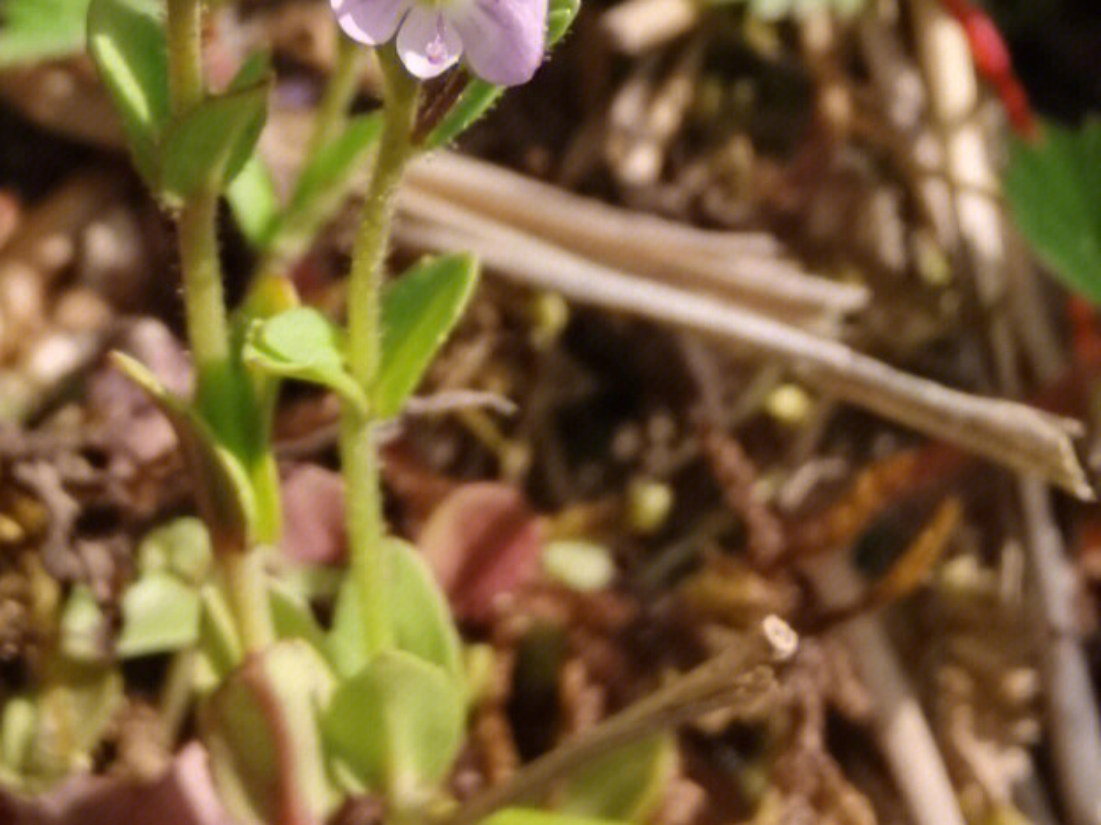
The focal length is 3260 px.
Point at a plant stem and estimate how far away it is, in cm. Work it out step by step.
Position in the image: (372, 353)
Edges: (369, 645), (388, 59)
Apparent span = √((388 - 369)² + (645 - 59)²) = 586 px
True span ≈ 2.1 cm
Distance = focal length · true span / apparent span = 3260 · 2.1 / 586 = 11.7 cm
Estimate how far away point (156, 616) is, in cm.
13.1
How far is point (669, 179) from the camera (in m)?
0.16
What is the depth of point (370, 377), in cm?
11.6
